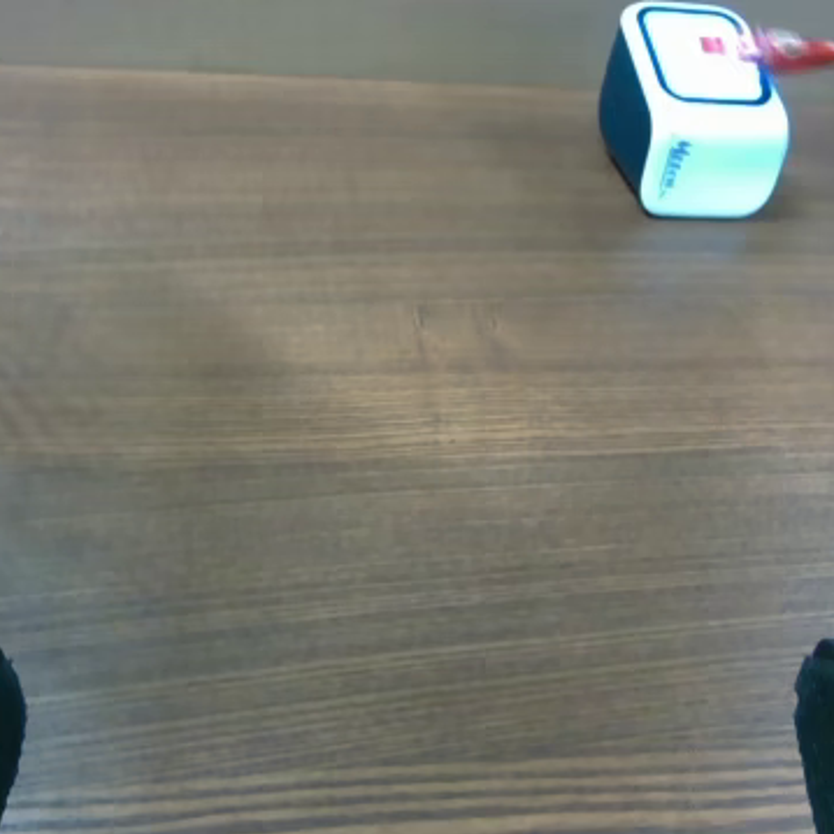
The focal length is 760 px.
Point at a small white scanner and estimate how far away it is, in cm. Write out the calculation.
Position in the image: (693, 117)
Opposite edges: (600, 110), (784, 110)
Apparent size = 784 - 600 = 184 px
True size ≈ 11.4 cm
Distance = focal length × true size / apparent size = 760 × 11.4 / 184 = 47.1 cm
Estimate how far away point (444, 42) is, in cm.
56.4
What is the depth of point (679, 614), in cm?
26.5
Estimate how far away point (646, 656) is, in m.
0.251
